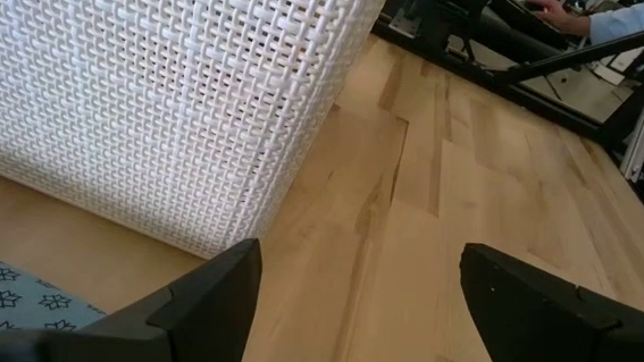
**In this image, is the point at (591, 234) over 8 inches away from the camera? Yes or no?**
Yes.

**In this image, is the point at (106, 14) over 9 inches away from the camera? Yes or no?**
No.

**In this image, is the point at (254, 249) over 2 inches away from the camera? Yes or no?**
Yes.

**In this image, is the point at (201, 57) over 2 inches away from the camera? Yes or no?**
Yes.

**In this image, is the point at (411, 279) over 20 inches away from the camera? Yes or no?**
No.

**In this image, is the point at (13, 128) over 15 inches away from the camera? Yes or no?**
No.

